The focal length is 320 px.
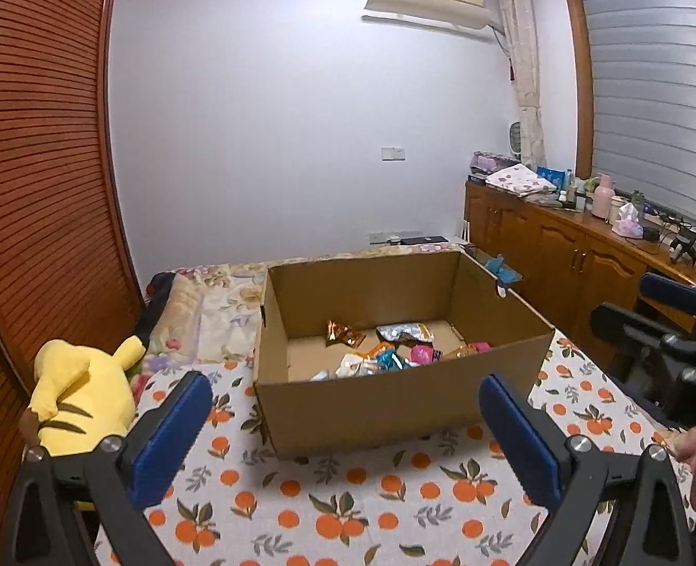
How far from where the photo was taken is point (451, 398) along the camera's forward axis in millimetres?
292

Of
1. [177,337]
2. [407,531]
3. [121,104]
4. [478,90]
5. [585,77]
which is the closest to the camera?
[407,531]

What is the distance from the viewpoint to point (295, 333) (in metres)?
0.49

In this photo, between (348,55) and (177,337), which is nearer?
(177,337)

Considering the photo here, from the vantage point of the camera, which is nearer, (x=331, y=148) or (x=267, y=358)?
(x=267, y=358)

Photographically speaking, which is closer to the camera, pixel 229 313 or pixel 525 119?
pixel 229 313

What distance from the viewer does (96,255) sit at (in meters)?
0.82

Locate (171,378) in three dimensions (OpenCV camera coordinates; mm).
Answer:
(-255, 139, 401)

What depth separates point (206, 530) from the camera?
0.699 ft

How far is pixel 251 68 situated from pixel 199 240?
1200mm

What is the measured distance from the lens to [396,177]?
2.13 m

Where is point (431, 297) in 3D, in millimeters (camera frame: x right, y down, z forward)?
(136, 24, 512)

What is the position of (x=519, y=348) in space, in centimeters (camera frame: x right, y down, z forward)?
(16.8, 6.4, 27.9)

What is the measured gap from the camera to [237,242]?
2089 mm

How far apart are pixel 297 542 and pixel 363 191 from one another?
209.9 cm

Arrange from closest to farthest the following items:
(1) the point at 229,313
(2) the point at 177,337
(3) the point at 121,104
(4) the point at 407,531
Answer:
(4) the point at 407,531 → (2) the point at 177,337 → (1) the point at 229,313 → (3) the point at 121,104

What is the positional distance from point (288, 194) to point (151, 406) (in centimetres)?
184.3

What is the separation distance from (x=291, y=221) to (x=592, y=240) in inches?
70.97

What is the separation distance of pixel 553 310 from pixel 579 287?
0.861 ft

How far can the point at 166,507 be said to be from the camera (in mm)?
226

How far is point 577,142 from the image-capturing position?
146.9 cm

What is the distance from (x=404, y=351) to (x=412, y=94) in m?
2.01

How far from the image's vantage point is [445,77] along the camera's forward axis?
1857mm
